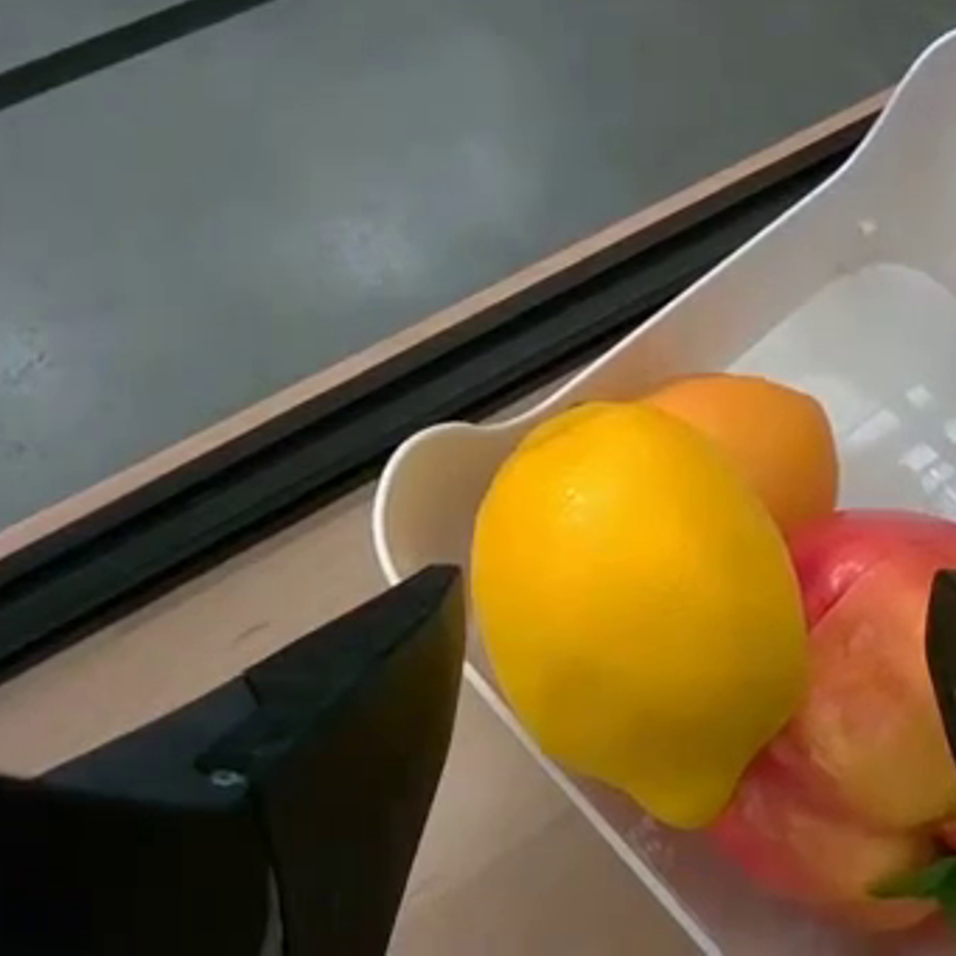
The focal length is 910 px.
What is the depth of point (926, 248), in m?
0.270
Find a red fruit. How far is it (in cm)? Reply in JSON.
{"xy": [850, 811], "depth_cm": 14.9}
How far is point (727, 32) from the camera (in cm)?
147.5
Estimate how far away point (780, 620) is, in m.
0.140
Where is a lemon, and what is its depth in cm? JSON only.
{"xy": [637, 615], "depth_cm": 13.1}
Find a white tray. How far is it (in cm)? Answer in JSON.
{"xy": [906, 298], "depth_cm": 27.9}
